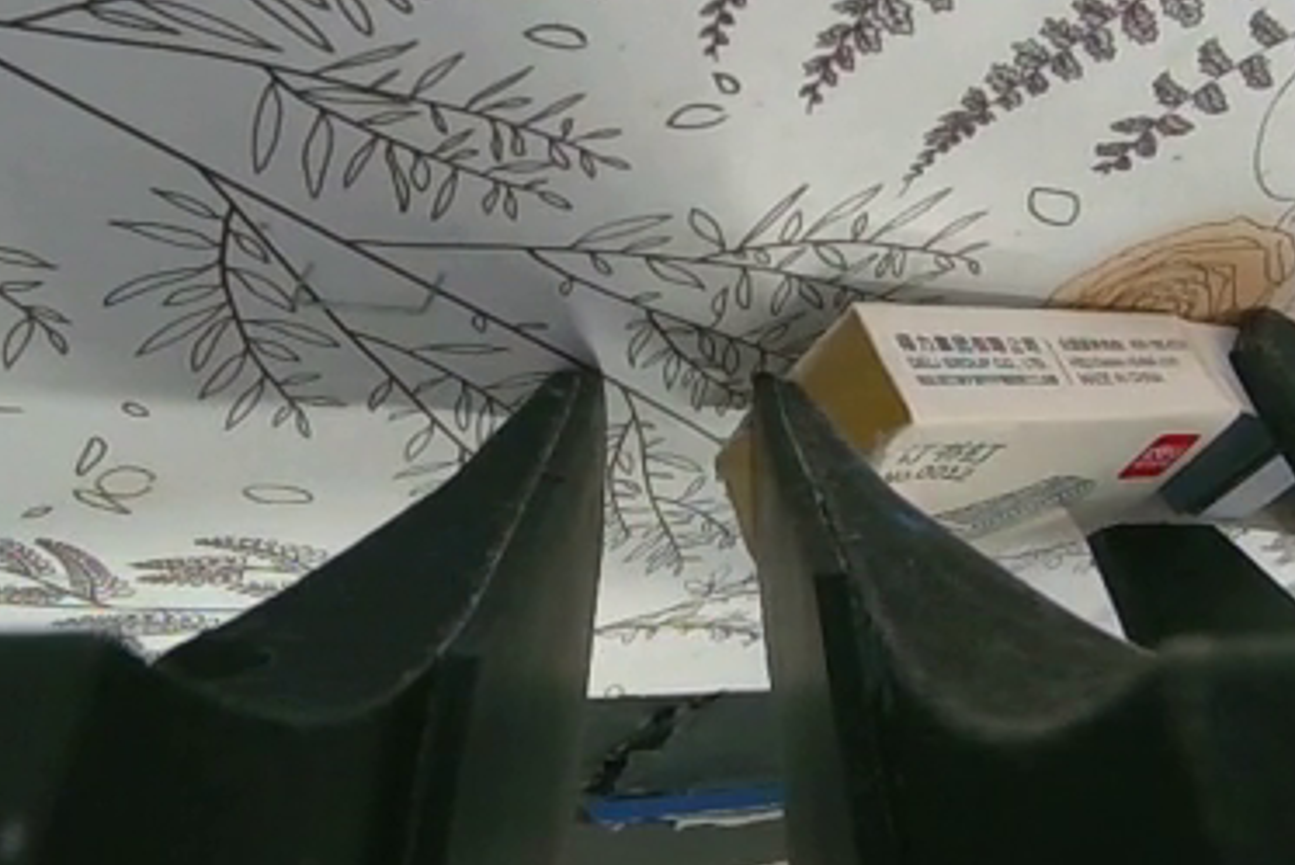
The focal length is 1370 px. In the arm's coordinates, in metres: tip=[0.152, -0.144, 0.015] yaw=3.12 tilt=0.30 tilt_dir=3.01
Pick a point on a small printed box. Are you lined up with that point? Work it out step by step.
Small printed box: pixel (1029, 425)
Going straight down, the gripper lands at: (666, 377)
Error right in the picture ≈ 0.035 m
Error up in the picture ≈ 0.003 m
Picture right, in the arm's axes = (cos(yaw), sin(yaw)) = (cos(3.12), sin(3.12)) = (-1.000, 0.022)
Picture up, in the arm's axes = (-sin(yaw), cos(yaw)) = (-0.022, -1.000)
Move = error right · picture right + error up · picture up = 0.035 · (-1.000, 0.022) + 0.003 · (-0.022, -1.000) = (-0.035, -0.002) m
New position = tip + move = (0.152, -0.144) + (-0.035, -0.002) = (0.117, -0.146) m
Length of the move = √((-0.035)² + (-0.002)²) = 0.035 m
Lined up (within 0.02 m)? 0.035 ≥ 0.02, so no
